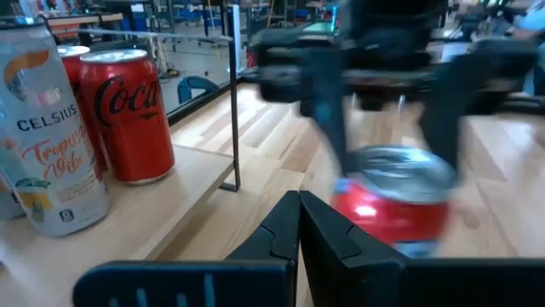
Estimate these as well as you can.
the Coca-Cola can near (128,115) camera depth	24 centimetres.
viewer distance to the spot at pixel (199,49)	541 centimetres.
the spot at pixel (505,144) z distance from camera	46 centimetres.
nearer to lens (the spot at pixel (495,248) / the spot at pixel (442,151))	The spot at pixel (442,151).
distance from camera to the spot at pixel (20,165)	18 centimetres.
